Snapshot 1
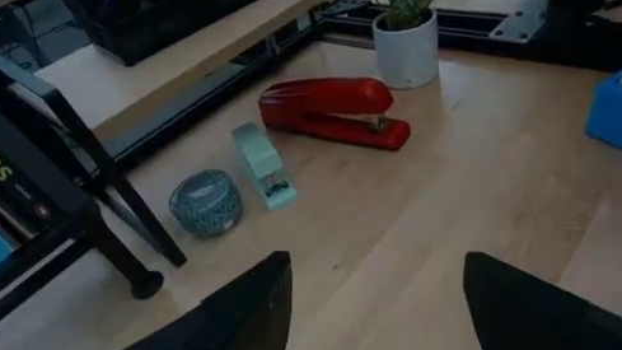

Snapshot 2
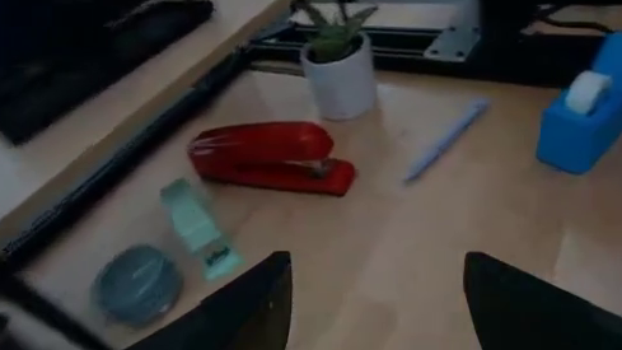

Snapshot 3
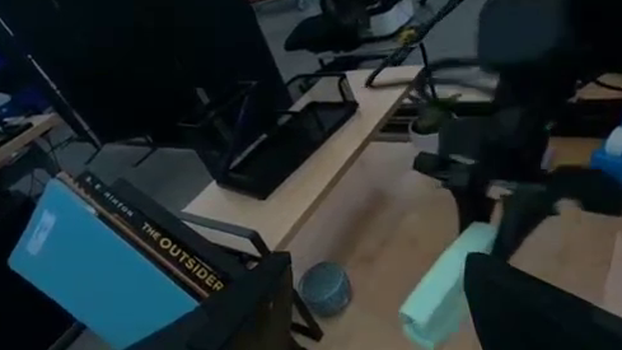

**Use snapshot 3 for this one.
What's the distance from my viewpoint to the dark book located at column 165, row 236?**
Its depth is about 380 mm.

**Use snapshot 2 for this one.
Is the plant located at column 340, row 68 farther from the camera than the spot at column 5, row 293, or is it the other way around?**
The plant located at column 340, row 68 is further.

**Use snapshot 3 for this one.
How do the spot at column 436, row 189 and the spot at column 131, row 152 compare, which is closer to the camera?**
The spot at column 436, row 189 is the nearer one.

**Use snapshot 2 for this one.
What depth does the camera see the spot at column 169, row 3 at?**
425 mm, roughly.

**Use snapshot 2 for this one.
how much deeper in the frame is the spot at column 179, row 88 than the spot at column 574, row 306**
It's 257 mm deeper.

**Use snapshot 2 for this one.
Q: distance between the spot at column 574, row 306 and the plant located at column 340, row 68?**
~385 mm

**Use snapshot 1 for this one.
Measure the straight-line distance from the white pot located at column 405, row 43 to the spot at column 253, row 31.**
approx 186 mm

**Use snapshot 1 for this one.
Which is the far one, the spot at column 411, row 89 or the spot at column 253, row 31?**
Looks like the spot at column 411, row 89.

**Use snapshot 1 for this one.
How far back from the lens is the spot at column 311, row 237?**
Maybe 363 mm.

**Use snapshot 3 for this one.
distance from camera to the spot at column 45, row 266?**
Its depth is about 408 mm.

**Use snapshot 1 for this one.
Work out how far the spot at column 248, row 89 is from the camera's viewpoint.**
The depth is 613 mm.

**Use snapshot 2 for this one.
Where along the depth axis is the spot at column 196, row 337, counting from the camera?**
It's about 62 mm away.

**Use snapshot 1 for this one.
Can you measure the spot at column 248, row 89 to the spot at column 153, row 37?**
roughly 241 mm

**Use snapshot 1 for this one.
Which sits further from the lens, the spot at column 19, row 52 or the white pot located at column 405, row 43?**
The spot at column 19, row 52, I'd say.

